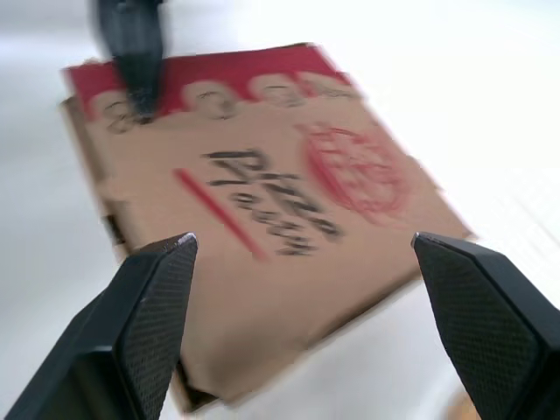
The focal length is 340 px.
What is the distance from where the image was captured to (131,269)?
71mm

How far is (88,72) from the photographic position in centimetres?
18.3

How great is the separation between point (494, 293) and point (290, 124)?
6.21 inches

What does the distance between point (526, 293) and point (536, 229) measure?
239 mm

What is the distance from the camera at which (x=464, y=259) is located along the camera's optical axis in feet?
0.248

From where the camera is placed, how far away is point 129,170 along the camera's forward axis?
15.4cm

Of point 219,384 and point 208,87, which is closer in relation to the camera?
point 219,384

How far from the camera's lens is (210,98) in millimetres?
195

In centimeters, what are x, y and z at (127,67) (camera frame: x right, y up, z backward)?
(-7.4, 6.9, -16.3)

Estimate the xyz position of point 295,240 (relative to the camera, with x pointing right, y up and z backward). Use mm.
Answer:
(6, -13, -157)

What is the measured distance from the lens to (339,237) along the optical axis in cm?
16.6

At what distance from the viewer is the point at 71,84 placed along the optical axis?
177mm

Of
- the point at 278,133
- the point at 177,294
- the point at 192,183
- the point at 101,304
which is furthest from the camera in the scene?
the point at 278,133

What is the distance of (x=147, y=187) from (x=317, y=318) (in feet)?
0.301

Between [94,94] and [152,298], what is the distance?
5.98 inches

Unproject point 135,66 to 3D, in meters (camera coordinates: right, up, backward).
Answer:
(-0.070, 0.070, -0.164)

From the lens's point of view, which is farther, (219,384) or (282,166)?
(282,166)

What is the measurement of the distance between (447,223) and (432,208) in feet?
0.039

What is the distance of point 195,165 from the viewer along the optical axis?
0.164m

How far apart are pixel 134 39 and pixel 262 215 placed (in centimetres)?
10.5

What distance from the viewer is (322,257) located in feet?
0.512

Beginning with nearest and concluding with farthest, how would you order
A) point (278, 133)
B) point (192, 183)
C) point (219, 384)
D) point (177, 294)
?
point (177, 294)
point (219, 384)
point (192, 183)
point (278, 133)

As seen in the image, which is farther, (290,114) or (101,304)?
(290,114)
